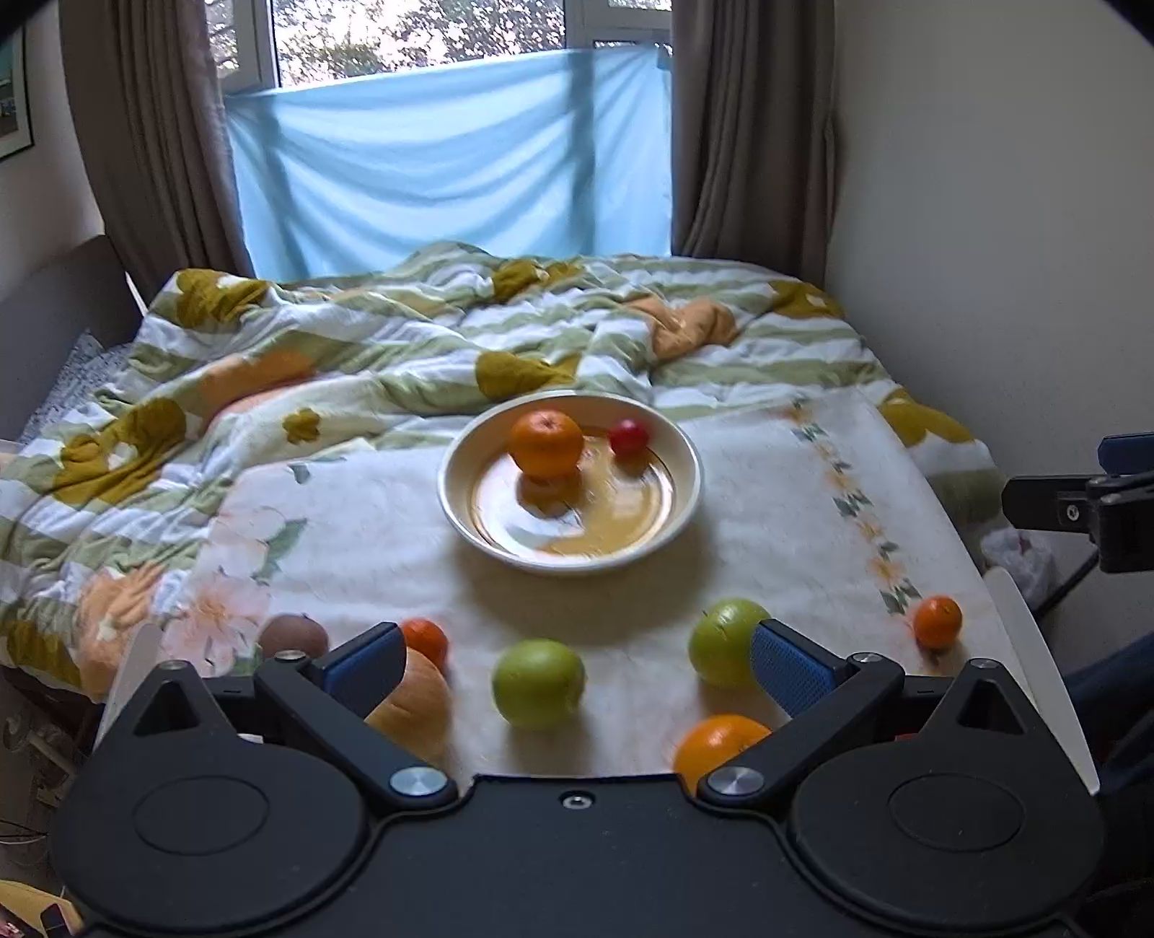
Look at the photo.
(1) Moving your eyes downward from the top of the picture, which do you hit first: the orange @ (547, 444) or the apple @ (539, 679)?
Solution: The orange.
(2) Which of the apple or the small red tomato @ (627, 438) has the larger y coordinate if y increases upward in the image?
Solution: The small red tomato.
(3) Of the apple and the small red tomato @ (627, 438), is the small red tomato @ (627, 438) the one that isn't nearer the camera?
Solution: Yes.
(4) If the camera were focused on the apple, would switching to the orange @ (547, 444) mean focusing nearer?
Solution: No.
